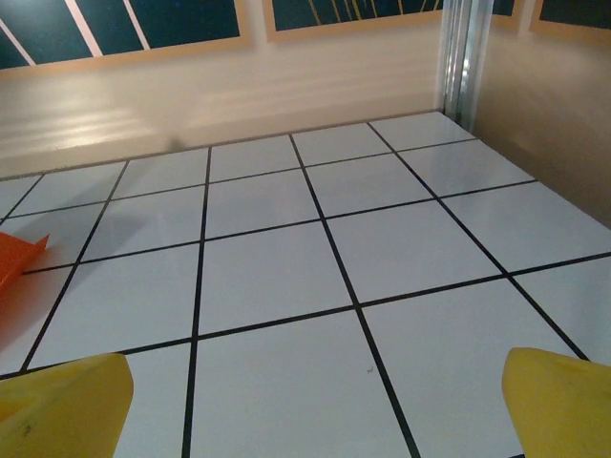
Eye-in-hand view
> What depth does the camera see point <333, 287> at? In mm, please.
approx. 249 mm
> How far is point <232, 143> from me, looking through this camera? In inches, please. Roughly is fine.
approx. 19 in
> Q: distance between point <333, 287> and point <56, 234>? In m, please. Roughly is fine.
approx. 0.26 m
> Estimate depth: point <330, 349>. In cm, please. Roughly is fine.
approx. 21 cm
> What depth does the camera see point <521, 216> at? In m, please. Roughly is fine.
approx. 0.29 m
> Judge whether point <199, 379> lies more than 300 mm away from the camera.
no
